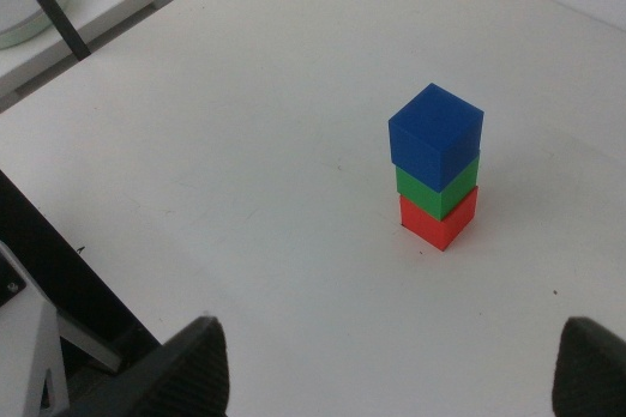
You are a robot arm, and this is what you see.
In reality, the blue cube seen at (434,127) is 7.0 cm wide.
